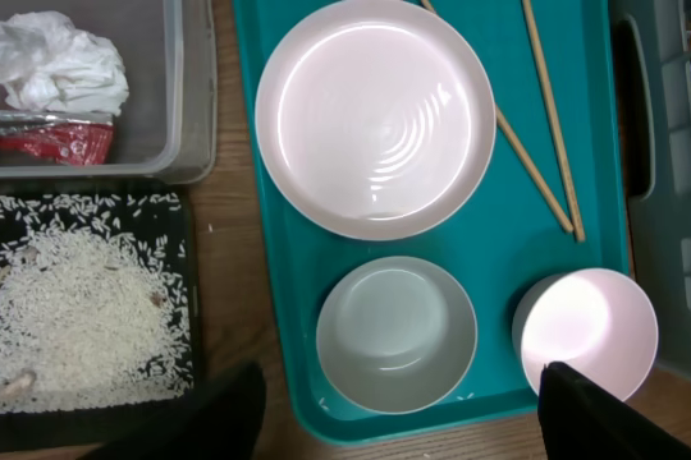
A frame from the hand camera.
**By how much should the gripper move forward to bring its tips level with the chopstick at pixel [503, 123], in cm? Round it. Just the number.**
29

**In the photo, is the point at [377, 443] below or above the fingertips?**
below

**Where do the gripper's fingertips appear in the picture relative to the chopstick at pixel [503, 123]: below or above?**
below

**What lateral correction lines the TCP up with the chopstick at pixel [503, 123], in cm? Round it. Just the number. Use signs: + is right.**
8

